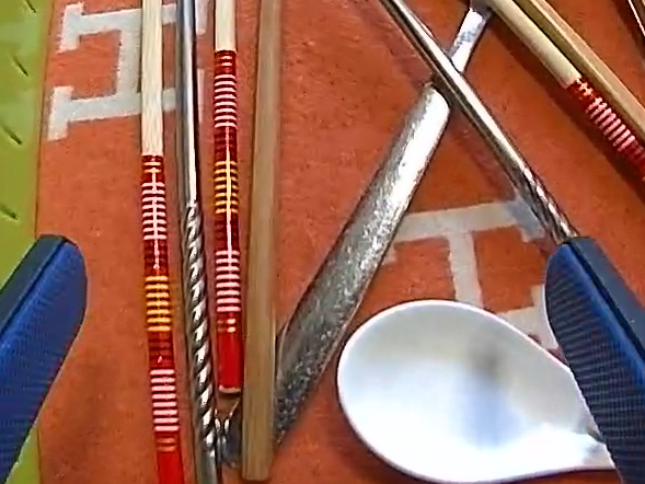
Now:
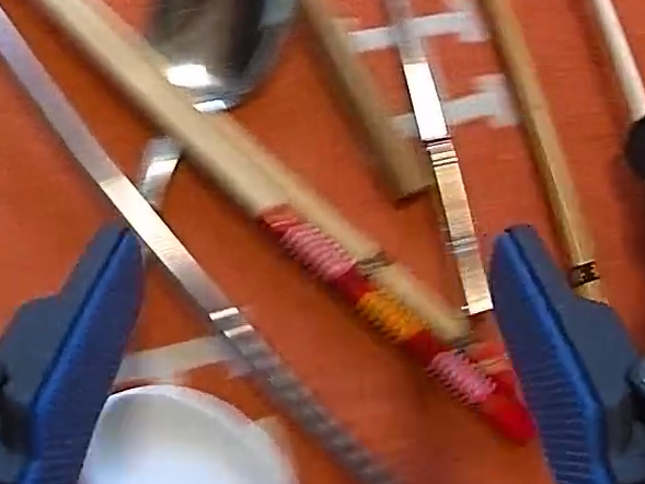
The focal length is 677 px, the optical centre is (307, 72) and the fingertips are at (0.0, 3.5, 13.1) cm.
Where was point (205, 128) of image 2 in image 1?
[524, 10]
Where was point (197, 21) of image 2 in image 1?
out of view
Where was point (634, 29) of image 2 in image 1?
out of view
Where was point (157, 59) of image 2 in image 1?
out of view
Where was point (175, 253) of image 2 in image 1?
[483, 117]
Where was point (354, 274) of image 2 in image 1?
[643, 148]
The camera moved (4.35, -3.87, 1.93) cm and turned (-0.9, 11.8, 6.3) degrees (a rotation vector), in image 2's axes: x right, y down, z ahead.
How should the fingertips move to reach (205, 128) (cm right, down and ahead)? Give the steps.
In image 1: (524, 10)
Lens distortion: small
With the camera's turn undone = (524, 10) rotated by (0.9, -11.8, -6.3) degrees = (370, -13)
Shift in x = 370 - 205 = 165 px
Pixels from centre = 370 - 307 = 63 px
Depth = (focal length * move right - pixels from centre * move ahead) / shift = (677 * 4.35 - 63 * 1.93) / 165 = (2944.95 - 121.59) / 165 = 2823.36 / 165 = 17.1 cm
Right of the camera = (x - centre x) * depth / focal length = (205 - 307) * 17.1 / 677 = -2.6 cm
Down from the camera = (y - centre y) * depth / focal length = (128 - 72) * 17.1 / 677 = 1.4 cm
From the fingertips = (right, down, depth) - fingertips = (-2.6, 1.4, 17.1) - (0.0, 3.5, 13.1) = (-2.6, -2.1, 4.0) cm
Between the fingers? no
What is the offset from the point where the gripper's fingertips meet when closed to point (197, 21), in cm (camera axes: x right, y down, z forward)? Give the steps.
In image 1: out of view, so can't triangulate
Depth ≈ 18.1 cm
Right of the camera = (x - centre x) * depth / focal length = (197 - 307) * 18.1 / 677 = -2.9 cm
Down from the camera = (y - centre y) * depth / focal length = (21 - 72) * 18.1 / 677 = -1.4 cm
From the fingertips = (right, down, depth) - fingertips = (-2.9, -1.4, 18.1) - (0.0, 3.5, 13.1) = (-2.9, -4.9, 5.0) cm
Between the fingers? no
